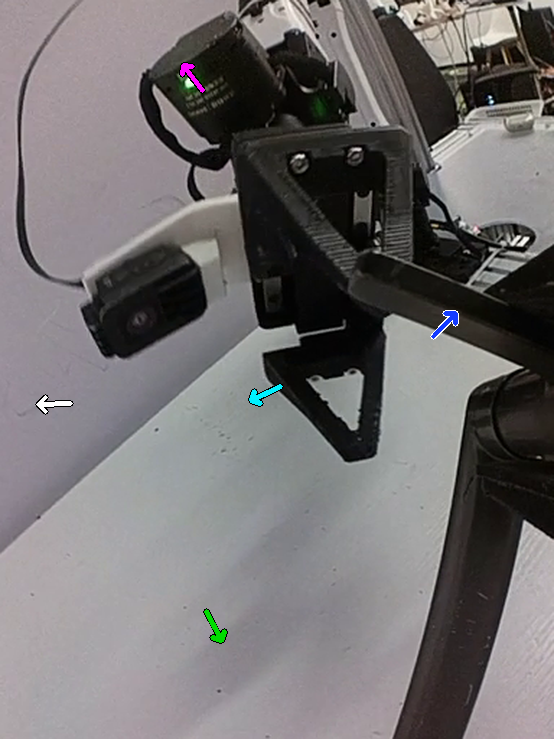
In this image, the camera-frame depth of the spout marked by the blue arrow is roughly 8.4 centimetres.
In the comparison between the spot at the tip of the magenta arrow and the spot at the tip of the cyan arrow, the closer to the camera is the spot at the tip of the magenta arrow.
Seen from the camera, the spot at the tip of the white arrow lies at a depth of 58.2 centimetres.
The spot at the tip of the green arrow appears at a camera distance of 35.1 centimetres.
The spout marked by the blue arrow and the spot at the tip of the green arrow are 35.8 centimetres apart.
